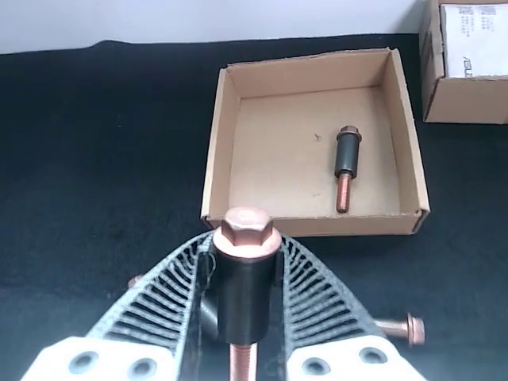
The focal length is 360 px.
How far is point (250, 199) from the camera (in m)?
0.31
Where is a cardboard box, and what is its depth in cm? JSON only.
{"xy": [281, 111], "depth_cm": 35.2}
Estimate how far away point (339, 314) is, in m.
0.09
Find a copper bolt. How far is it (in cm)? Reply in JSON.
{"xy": [411, 329], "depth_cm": 22.9}
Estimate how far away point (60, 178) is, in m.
0.36
